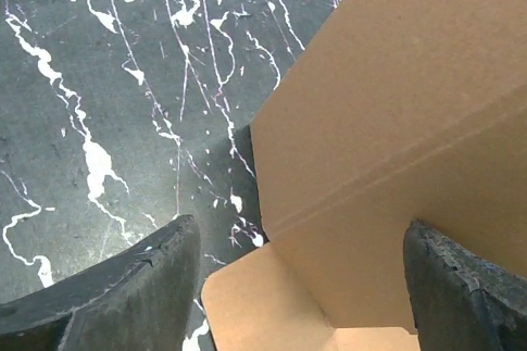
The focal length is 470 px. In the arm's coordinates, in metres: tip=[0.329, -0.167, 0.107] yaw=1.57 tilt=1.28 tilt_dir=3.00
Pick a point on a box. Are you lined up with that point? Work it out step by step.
Box: at (433, 120)
Where the gripper would land if it went straight down: (225, 273)
Error right in the picture ≈ 0.018 m
Error up in the picture ≈ 0.021 m
Picture right, in the arm's axes = (cos(yaw), sin(yaw)) = (cos(1.57), sin(1.57)) = (0.001, 1.000)
Picture up, in the arm's axes = (-sin(yaw), cos(yaw)) = (-1.000, 0.001)
Move = error right × picture right + error up × picture up = 0.018 × (0.001, 1.000) + 0.021 × (-1.000, 0.001) = (-0.021, 0.018) m
Target = tip + move = (0.329, -0.167) + (-0.021, 0.018) = (0.308, -0.149) m
Distance to move = √((-0.021)² + 0.018²) = 0.028 m
Lined up (within 0.02 m)? 0.028 ≥ 0.02, so no
